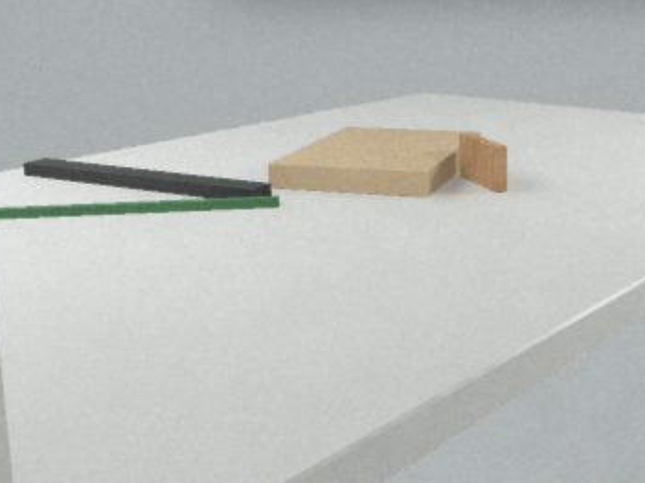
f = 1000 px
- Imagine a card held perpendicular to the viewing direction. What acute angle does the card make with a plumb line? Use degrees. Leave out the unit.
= 16
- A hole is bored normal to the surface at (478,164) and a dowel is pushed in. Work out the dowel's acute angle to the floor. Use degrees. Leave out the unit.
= 0
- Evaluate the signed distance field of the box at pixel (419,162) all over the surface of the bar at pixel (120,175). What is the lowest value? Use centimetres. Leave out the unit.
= 3
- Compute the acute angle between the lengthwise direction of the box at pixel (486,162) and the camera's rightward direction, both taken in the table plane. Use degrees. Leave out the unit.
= 72
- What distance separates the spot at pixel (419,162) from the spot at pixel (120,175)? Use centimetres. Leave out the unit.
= 30
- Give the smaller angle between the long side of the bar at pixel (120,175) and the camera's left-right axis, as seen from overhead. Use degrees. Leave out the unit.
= 33
